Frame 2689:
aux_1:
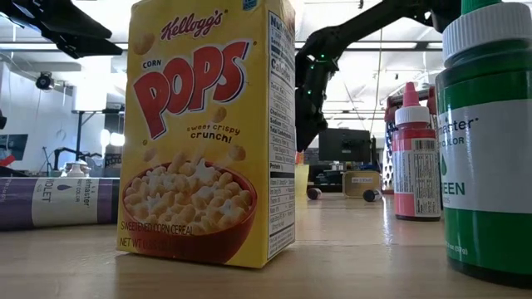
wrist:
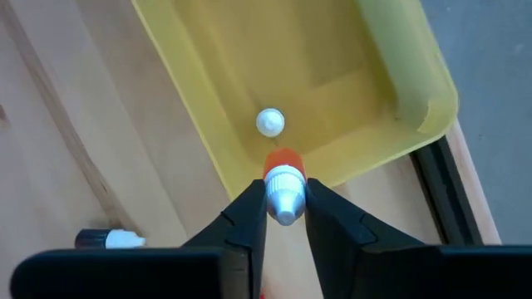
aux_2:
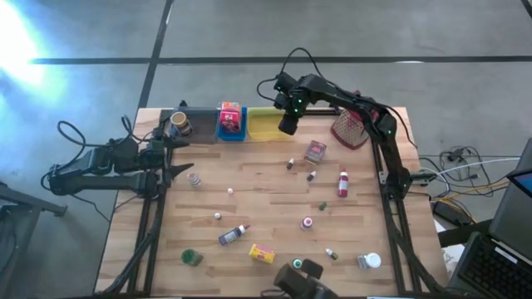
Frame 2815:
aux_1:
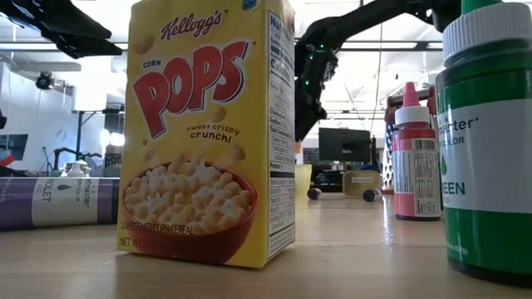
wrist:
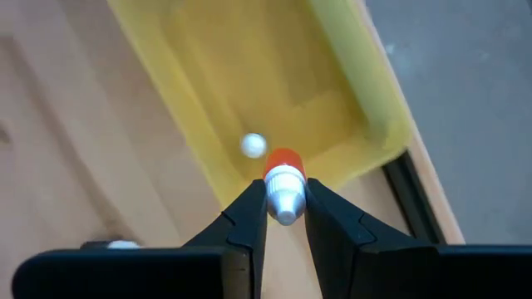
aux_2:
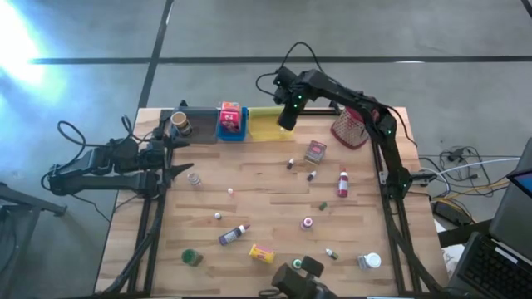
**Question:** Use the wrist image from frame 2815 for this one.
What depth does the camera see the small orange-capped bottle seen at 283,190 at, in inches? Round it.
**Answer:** 4 inches

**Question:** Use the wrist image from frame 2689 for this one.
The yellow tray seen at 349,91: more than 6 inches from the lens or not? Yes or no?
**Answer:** yes

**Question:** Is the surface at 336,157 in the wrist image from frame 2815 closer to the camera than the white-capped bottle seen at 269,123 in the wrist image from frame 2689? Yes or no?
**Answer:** no

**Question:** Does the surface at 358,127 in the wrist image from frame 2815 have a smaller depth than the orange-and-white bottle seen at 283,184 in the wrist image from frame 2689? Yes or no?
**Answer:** no

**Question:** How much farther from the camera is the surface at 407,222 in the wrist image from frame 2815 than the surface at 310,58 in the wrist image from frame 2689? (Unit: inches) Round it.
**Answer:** 2 inches

